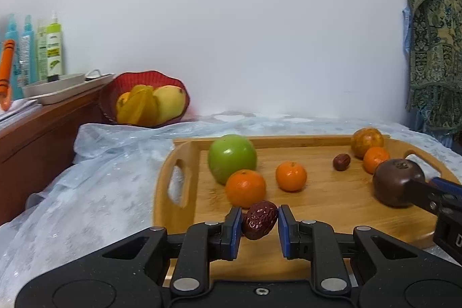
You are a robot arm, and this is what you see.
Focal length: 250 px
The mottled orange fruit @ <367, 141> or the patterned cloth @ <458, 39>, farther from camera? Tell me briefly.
The patterned cloth is farther.
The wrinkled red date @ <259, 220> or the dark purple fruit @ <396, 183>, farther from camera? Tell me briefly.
The dark purple fruit is farther.
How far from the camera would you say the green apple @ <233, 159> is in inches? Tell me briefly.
Approximately 10.6 in.
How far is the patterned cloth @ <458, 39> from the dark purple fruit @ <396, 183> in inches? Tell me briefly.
It's about 29.4 in.
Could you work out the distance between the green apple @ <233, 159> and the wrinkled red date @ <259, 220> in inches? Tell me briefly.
It comes to 5.5 in.
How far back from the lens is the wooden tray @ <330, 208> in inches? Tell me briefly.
Maybe 10.1 in.
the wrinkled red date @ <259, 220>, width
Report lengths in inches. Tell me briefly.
It's about 0.7 in across.
